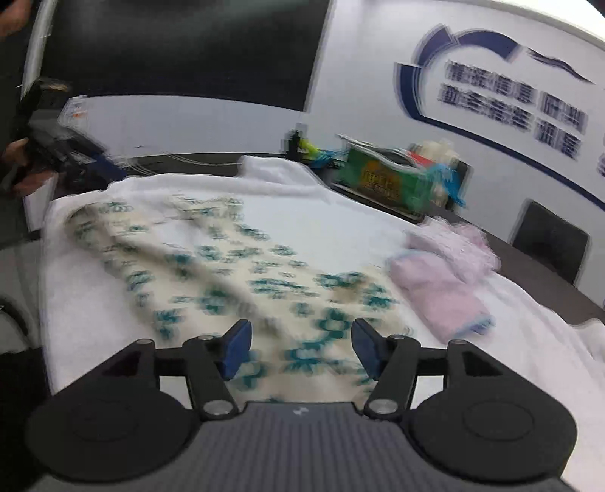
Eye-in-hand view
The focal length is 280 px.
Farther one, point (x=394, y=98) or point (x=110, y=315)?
point (x=394, y=98)
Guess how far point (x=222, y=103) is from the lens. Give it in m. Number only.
2.022
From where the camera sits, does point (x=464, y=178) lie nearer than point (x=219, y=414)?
No
